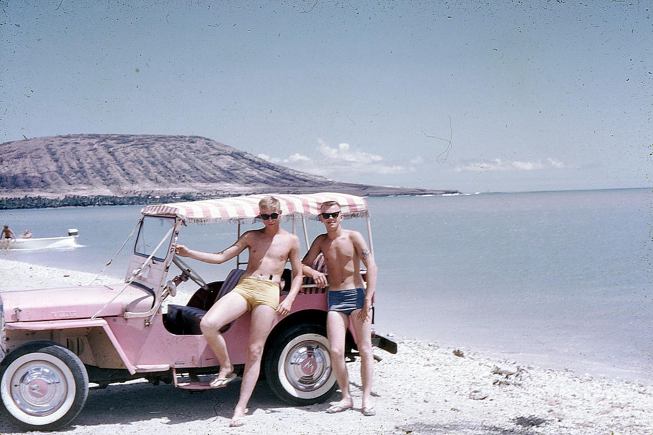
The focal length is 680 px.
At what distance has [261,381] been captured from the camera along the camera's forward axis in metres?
7.50

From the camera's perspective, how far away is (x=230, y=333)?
20.2 ft

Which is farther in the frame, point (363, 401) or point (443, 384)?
point (443, 384)

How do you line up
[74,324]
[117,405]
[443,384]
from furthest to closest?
[443,384] → [117,405] → [74,324]

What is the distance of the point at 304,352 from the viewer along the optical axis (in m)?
6.41

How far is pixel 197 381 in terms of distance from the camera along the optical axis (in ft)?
20.2

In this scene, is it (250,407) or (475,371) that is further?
(475,371)

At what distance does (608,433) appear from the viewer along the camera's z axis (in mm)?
6043

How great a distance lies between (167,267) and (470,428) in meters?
3.03

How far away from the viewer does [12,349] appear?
18.4 feet

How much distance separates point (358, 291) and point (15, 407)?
3.11 m

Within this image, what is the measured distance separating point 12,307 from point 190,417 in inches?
72.2

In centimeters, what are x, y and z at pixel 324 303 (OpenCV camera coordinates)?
(-2, 83, 652)

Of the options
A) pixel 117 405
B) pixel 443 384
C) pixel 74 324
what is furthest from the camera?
pixel 443 384

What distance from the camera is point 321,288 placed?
21.5 ft

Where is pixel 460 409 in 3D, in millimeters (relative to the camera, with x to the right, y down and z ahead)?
(1320, 1893, 6684)

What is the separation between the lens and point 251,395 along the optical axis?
6.42m

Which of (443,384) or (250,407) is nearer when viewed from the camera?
(250,407)

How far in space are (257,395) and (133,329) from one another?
1.70m

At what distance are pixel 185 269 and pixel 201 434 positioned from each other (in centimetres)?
172

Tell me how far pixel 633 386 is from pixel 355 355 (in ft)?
14.4

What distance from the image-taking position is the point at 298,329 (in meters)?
6.34

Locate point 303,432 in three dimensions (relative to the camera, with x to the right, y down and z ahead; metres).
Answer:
(-0.20, 1.82, 5.73)
